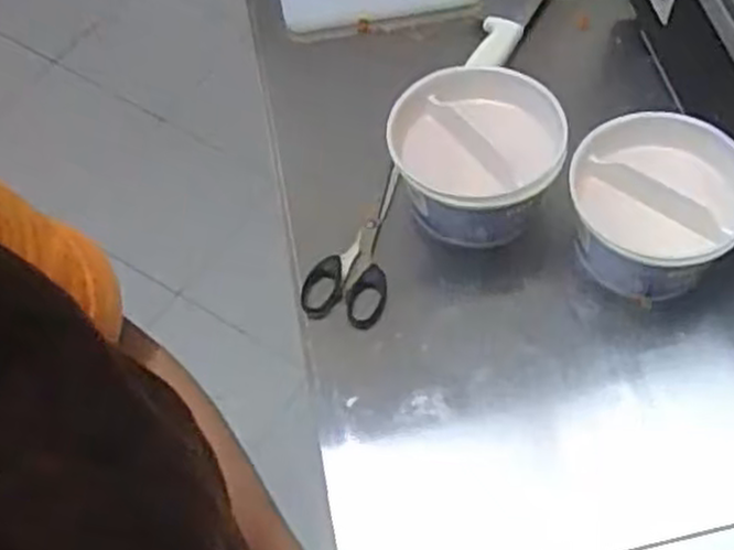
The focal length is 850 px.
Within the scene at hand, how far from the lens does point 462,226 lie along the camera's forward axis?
644 mm

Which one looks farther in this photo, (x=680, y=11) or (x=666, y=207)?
(x=680, y=11)

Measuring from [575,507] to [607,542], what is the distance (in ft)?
0.099

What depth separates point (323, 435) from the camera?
0.581 metres

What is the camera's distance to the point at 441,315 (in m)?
0.629

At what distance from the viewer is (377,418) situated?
1.919ft

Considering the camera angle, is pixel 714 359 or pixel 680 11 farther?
pixel 680 11

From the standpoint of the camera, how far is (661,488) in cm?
54.0

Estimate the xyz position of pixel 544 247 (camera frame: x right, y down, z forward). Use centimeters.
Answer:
(13.6, -2.1, 63.7)

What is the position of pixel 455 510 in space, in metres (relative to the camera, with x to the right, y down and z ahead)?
(0.059, 0.156, 0.551)

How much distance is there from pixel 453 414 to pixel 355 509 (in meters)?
0.093

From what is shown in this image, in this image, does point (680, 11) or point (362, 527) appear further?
point (680, 11)

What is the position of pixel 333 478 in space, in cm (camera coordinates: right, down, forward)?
(-2.1, 13.7, 56.8)

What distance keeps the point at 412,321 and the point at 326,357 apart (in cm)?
6.9

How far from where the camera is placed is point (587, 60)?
0.767 m

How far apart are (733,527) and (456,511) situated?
179 millimetres

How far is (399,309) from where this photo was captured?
0.634 metres

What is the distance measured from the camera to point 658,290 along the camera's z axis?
0.607 m

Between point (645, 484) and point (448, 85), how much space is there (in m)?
0.325

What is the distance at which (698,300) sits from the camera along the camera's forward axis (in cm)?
60.0

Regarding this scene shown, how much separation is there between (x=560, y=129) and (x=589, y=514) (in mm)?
270
